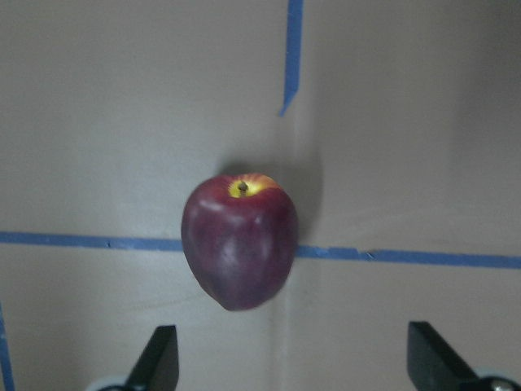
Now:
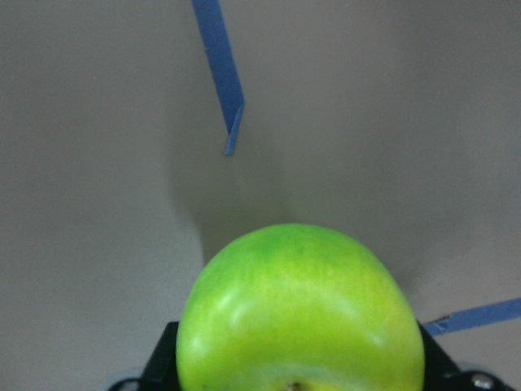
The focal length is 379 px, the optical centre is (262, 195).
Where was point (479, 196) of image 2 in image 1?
[453, 207]
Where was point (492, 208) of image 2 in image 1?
[459, 216]
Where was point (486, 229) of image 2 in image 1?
[452, 228]
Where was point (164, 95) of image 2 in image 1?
[282, 90]
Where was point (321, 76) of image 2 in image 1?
[381, 107]
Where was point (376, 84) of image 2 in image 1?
[412, 121]
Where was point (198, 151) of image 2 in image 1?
[291, 130]
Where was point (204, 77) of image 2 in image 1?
[310, 87]
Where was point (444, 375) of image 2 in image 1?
on the gripper
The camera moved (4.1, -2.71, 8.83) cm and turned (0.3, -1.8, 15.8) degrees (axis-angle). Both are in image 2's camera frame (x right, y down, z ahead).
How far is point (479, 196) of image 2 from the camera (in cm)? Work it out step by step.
Match in image 1: (453, 207)
Lens distortion: small
Corrected for the turn = (453, 207) rotated by (-0.3, 1.8, -15.8) degrees = (464, 154)
Parallax in y = 154 - 196 = -42 px
Pixels from centre = 154 - 195 = -41 px
Depth = (focal length * move down - pixels from centre * move ahead) / parallax = (379 * (-2.71) - (-41) * 8.83) / (-42) = (-1027.09 - (-362.03)) / (-42) = -665.06 / (-42) = 15.8 cm
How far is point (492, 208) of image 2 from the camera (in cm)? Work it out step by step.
Match in image 1: (459, 216)
Lens distortion: small
Corrected for the turn = (459, 216) rotated by (-0.3, 1.8, -15.8) degrees = (473, 161)
Parallax in y = 161 - 208 = -47 px
Pixels from centre = 161 - 195 = -34 px
Depth = (focal length * move down - pixels from centre * move ahead) / parallax = (379 * (-2.71) - (-34) * 8.83) / (-47) = (-1027.09 - (-300.22)) / (-47) = -726.87 / (-47) = 15.5 cm
